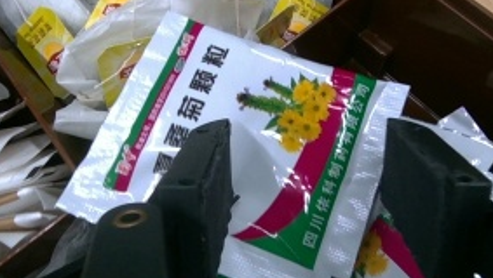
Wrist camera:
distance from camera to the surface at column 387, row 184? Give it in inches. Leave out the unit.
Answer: 3.9
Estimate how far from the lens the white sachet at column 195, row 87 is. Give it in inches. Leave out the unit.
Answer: 4.6
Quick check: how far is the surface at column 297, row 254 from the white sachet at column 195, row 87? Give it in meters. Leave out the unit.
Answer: 0.057
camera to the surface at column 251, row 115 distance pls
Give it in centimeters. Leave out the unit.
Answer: 11.4
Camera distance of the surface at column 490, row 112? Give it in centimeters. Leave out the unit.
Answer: 13.2
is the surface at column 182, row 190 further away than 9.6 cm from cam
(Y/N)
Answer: N
